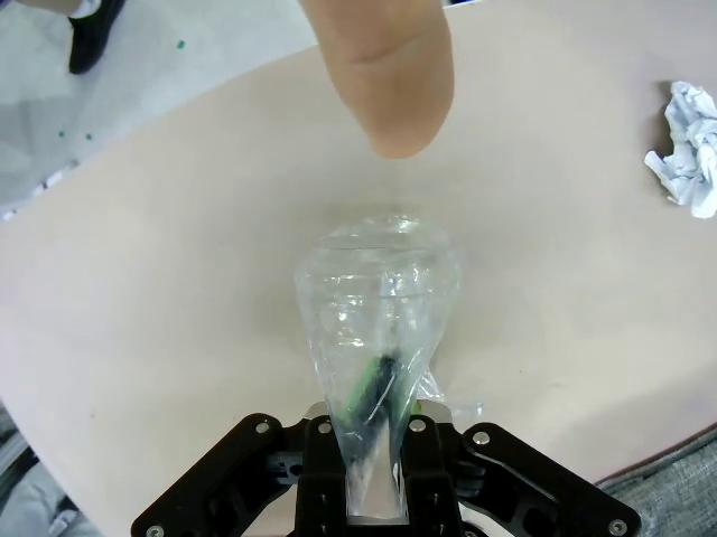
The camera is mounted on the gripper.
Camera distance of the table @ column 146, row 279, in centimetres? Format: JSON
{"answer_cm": 19}
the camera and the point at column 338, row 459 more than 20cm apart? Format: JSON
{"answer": false}
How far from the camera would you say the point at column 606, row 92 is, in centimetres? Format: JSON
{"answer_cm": 14}
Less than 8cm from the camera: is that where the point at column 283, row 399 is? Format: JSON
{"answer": false}
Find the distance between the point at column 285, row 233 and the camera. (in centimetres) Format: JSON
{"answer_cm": 18}
